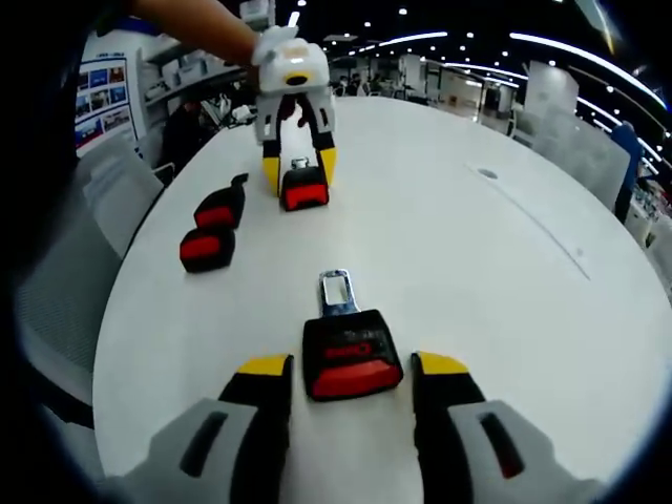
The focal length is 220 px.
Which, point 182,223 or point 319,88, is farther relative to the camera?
point 182,223

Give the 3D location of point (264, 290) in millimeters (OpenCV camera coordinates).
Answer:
(-62, 25, 163)

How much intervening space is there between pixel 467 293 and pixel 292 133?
21.63 inches

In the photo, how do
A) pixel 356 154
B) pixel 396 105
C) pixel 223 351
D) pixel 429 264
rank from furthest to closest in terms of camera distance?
1. pixel 396 105
2. pixel 356 154
3. pixel 429 264
4. pixel 223 351

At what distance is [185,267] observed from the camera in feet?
0.540

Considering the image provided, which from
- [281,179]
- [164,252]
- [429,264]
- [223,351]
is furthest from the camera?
[281,179]

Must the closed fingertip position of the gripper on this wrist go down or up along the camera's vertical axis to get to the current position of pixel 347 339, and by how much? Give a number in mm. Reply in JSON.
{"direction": "up", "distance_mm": 20}

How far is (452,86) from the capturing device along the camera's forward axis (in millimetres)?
4150

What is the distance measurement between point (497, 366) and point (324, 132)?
0.287 metres

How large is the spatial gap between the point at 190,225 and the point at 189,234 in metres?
0.086

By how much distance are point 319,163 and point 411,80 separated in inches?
255.02

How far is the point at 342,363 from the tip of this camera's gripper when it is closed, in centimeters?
3.0

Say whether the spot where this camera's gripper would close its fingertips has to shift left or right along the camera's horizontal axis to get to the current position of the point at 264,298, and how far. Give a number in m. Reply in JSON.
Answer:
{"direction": "left", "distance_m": 0.064}

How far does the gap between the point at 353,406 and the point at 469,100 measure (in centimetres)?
678.2

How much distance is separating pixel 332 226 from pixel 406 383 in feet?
0.509

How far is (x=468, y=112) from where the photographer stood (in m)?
4.290

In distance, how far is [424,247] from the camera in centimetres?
19.1

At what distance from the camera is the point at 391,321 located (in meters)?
0.142

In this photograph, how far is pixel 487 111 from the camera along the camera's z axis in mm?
3975

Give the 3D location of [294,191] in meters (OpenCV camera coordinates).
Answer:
(-0.051, -0.068, 0.217)

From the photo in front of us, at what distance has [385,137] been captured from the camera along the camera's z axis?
0.450 metres

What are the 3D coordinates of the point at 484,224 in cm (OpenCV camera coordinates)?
(16.0, -3.8, 21.5)

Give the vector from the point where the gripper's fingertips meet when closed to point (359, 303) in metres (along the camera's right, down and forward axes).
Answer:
(0.007, -0.029, 0.027)

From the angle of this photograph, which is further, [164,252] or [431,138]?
[431,138]

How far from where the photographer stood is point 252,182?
0.301m

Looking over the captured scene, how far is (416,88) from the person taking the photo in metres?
4.453

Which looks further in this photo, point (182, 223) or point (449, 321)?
point (182, 223)
